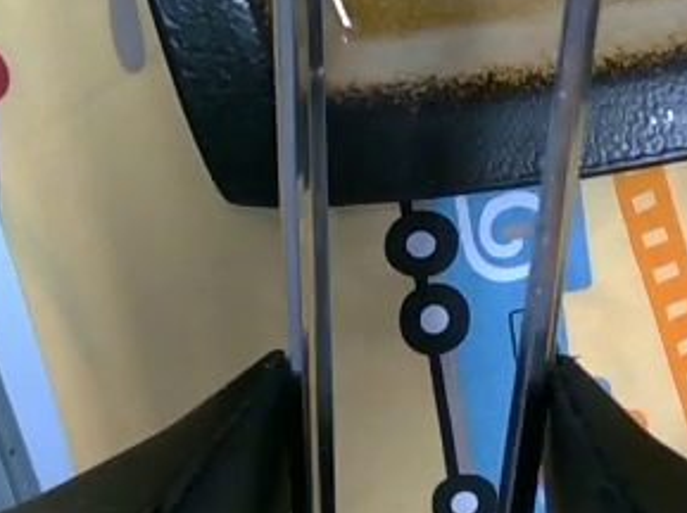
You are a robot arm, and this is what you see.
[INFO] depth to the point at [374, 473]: 0.26 meters
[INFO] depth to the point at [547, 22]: 0.21 meters
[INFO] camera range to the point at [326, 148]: 0.22 meters
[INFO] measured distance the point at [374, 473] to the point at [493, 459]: 0.03 meters
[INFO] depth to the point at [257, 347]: 0.26 meters
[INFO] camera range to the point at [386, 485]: 0.26 meters
